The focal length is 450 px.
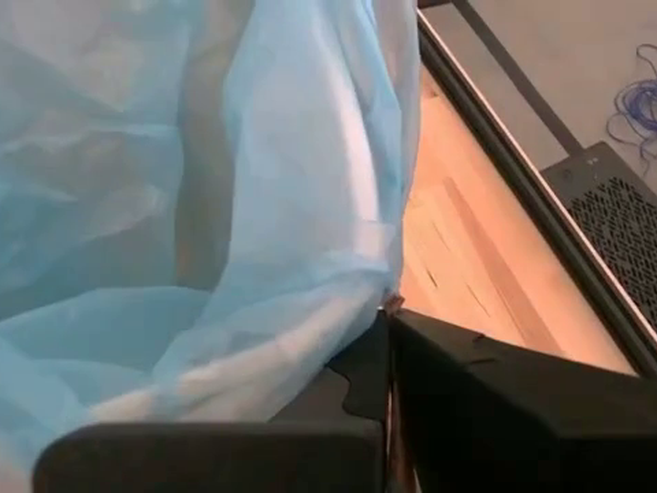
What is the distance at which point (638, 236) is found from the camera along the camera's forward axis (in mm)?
674

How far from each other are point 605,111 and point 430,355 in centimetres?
191.2

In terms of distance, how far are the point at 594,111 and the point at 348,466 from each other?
1920 millimetres

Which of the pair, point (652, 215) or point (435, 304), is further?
point (652, 215)

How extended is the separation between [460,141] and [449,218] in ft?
0.32

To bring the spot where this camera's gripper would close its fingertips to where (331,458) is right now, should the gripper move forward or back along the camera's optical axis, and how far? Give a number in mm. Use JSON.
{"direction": "back", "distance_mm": 73}

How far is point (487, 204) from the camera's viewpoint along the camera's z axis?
440 millimetres

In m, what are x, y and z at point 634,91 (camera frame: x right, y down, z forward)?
(1.188, -0.603, 1.669)

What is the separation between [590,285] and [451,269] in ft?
0.43

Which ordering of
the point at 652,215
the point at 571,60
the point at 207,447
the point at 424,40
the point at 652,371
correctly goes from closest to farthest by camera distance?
1. the point at 207,447
2. the point at 652,371
3. the point at 424,40
4. the point at 652,215
5. the point at 571,60

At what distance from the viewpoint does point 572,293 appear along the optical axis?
404mm

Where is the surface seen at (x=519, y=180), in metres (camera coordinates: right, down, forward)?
(0.195, -0.068, 0.444)

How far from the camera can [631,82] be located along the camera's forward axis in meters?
1.69

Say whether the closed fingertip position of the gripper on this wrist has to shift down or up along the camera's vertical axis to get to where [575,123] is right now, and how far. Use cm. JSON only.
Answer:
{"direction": "up", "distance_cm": 46.2}

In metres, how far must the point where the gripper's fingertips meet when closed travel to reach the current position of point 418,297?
0.29

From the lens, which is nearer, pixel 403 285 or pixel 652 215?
pixel 403 285

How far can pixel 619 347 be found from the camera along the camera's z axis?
385 millimetres

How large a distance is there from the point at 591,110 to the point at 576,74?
18.1 cm

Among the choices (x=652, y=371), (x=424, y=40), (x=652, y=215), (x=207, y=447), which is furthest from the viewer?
(x=652, y=215)

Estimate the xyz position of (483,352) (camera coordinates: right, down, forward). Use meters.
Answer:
(0.023, 0.016, 0.065)

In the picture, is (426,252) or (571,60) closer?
(426,252)

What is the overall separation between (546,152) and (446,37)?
612 mm

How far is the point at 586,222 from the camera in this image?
2.216 ft

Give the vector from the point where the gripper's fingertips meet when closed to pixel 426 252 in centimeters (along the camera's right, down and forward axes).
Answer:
(7.7, -1.3, 30.2)

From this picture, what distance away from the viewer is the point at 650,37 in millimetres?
1821

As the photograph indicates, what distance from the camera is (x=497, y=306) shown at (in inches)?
15.46

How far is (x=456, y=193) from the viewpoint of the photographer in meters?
0.44
